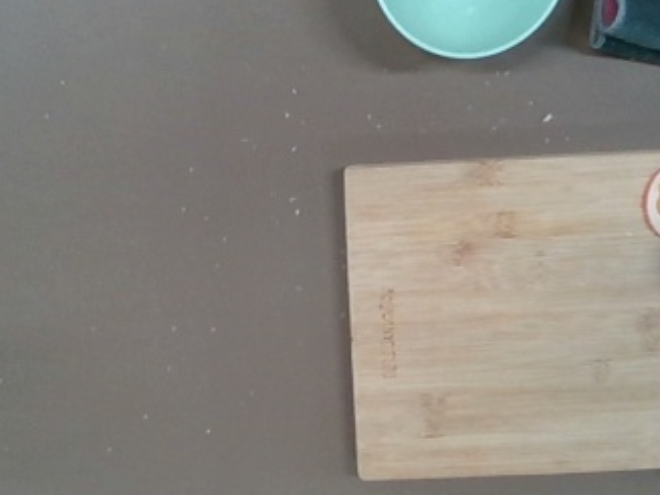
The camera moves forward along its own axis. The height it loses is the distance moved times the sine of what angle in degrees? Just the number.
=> 76
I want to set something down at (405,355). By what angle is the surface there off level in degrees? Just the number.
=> 1
